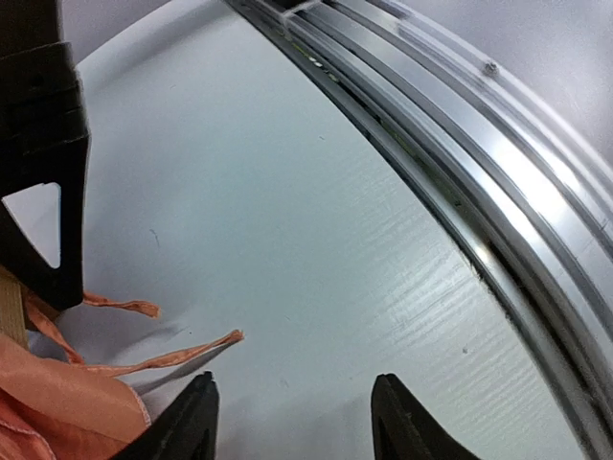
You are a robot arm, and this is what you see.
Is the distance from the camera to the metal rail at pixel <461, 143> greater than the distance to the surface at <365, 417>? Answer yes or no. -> Yes
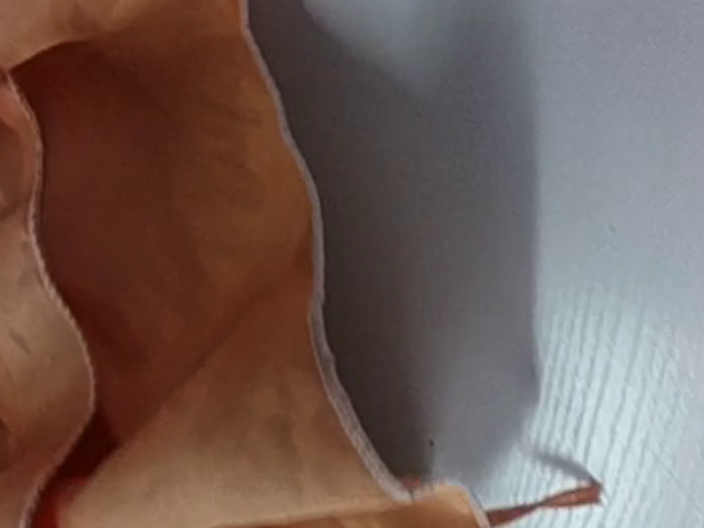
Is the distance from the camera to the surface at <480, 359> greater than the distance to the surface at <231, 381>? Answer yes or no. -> Yes
